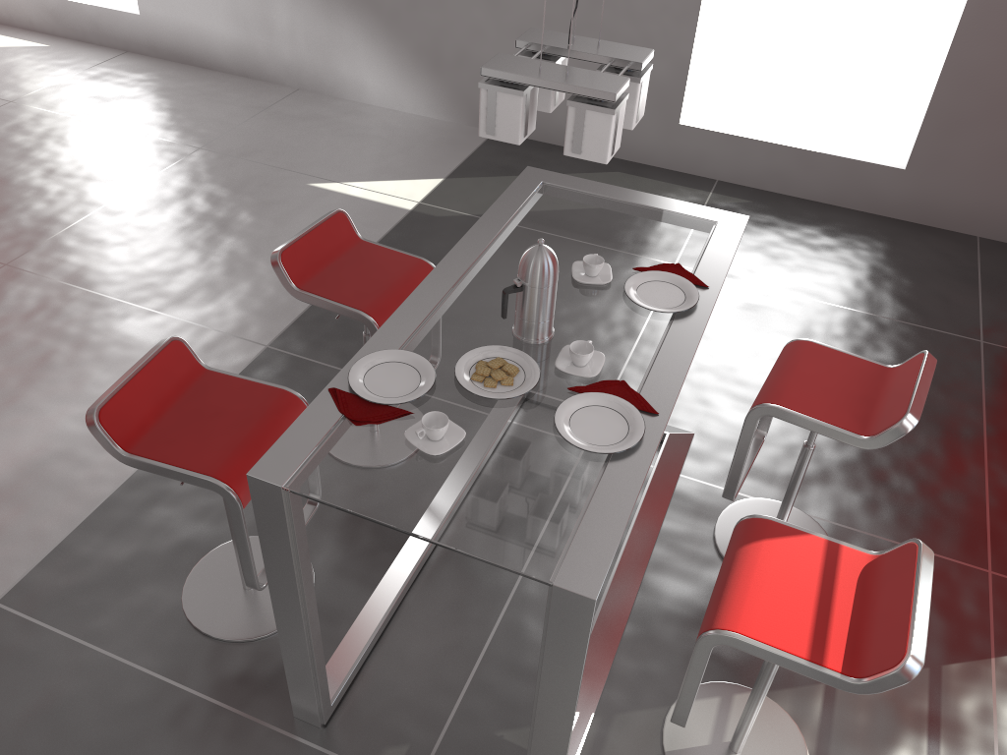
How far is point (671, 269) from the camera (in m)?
2.61
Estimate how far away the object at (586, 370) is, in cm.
224.6
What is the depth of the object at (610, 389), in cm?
216.7
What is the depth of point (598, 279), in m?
2.57
